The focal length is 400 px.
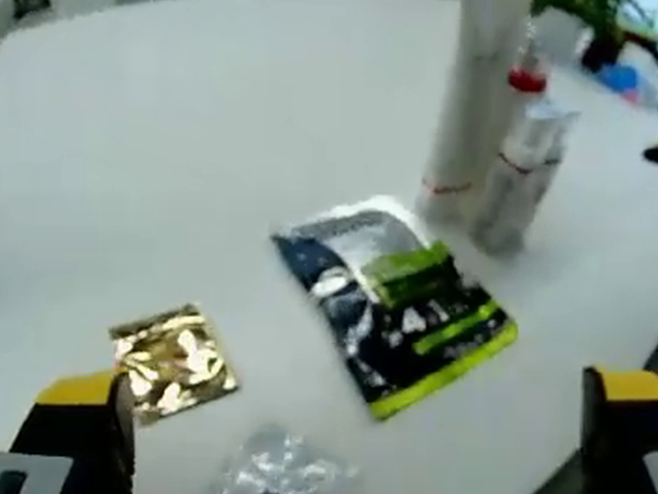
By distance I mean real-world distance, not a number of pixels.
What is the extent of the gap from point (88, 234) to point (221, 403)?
170 millimetres

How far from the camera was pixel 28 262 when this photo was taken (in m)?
0.238

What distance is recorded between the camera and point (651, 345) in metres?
0.236

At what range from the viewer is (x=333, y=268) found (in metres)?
0.267

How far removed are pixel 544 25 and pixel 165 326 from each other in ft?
3.438

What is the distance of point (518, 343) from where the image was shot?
24.0 centimetres

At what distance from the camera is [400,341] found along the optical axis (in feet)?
0.767

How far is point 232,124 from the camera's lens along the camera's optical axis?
0.393m

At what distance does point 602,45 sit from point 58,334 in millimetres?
1174

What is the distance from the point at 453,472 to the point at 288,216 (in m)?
0.214

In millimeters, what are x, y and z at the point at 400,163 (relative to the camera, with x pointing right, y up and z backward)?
(69, 79, -371)

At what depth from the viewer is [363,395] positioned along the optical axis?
210mm

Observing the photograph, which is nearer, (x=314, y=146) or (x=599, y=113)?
(x=314, y=146)

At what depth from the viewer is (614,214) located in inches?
13.95

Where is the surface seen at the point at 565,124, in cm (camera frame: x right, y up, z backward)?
(16.5, 8.2, -23.1)

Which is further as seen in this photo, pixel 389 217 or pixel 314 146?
pixel 314 146

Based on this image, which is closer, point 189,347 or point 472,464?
point 472,464

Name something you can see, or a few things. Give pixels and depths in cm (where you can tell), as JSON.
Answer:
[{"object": "tall white tube", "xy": [466, 109], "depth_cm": 24.2}, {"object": "gold sachet", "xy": [172, 362], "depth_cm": 21.0}, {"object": "green-and-black sachet pack", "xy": [397, 298], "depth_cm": 25.5}, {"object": "red collar", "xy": [526, 81], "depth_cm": 24.4}, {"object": "white table", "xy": [176, 156], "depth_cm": 34.6}, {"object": "small clear sachet", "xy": [275, 493]}]
